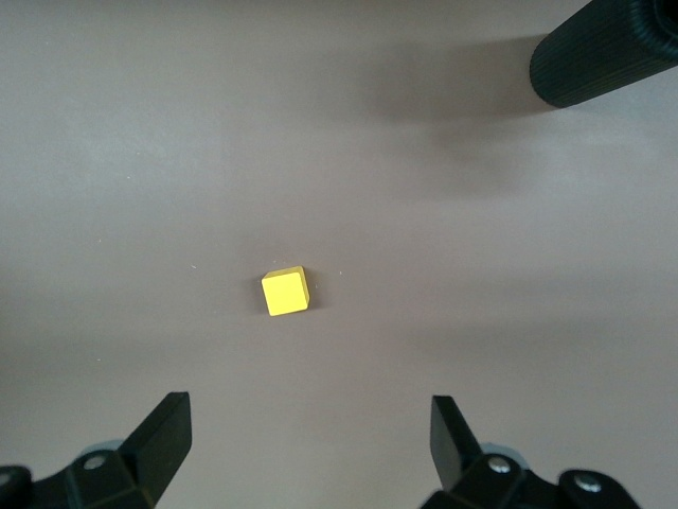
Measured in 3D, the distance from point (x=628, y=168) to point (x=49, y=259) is 79.6 cm.
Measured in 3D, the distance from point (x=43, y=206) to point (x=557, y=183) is 69.1 cm.
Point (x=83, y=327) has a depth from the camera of 57.1 cm.
